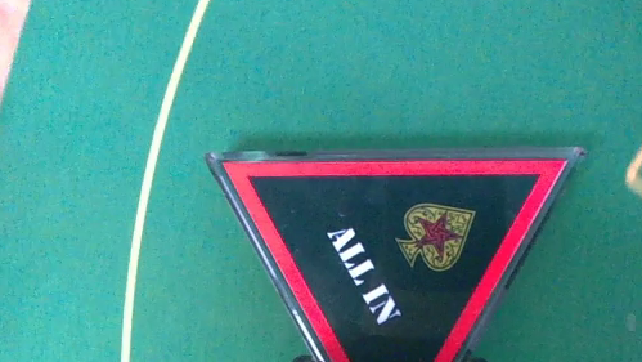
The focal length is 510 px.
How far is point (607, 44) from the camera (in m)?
0.097
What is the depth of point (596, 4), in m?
0.098
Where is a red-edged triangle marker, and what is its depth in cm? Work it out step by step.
Location: (390, 249)
Edges: (208, 163), (482, 317)
Size in the image = √((482 - 208)² + (317 - 163)²) = 314 px
Physical size ≈ 5.6 cm
Distance = focal length × physical size / size in the image = 510 × 5.6 / 314 = 9.1 cm
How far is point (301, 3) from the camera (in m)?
0.102
